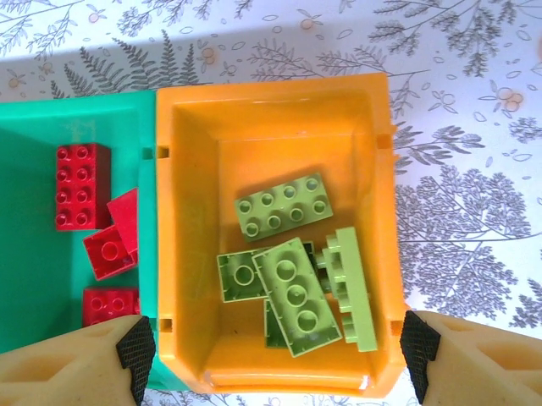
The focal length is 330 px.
[request] In which direction and by how much should the end effector translate sideways to align with the light green brick at (341,258)?
[reply] right by 0.034 metres
[request] How far must you still advance to be level with the light green lego at (296,203)?
[reply] 0.135 metres
[request] find the forward offset of the long red plastic brick at (83,164) from the fingertips along the gripper's pointing direction
[reply] 0.162 metres
[request] What is the depth gap between the gripper fingertips and the light green brick at (341,258), along the approach direction only?
[reply] 0.072 metres
